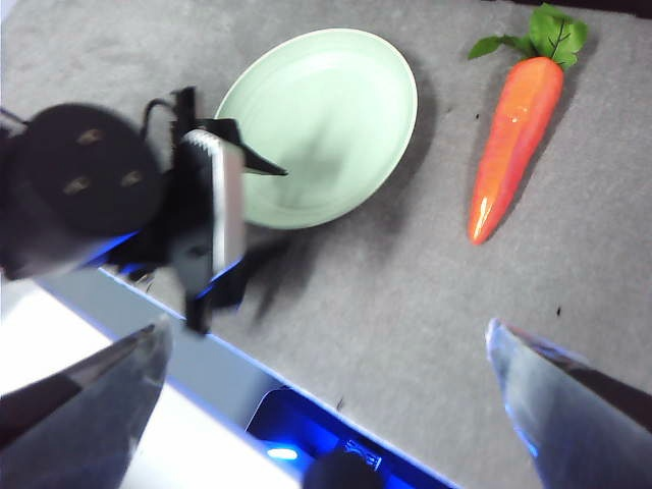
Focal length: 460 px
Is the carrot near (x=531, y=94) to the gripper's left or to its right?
right
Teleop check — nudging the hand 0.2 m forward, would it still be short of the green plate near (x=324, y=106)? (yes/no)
yes
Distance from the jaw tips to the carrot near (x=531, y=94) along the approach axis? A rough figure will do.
9 in
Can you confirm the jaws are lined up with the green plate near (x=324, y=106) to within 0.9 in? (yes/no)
no
